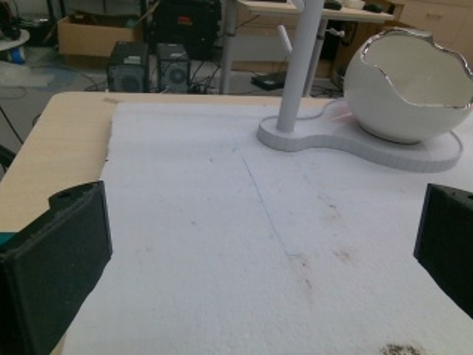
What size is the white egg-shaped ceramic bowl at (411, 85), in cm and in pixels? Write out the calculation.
Real size ≈ 12.6 cm
Opposite edges: (355, 53), (458, 123)
Apparent size = √((458 - 355)² + (123 - 53)²) = 125 px
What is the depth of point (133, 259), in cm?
20.9
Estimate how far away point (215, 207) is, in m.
0.26
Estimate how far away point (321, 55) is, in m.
2.58
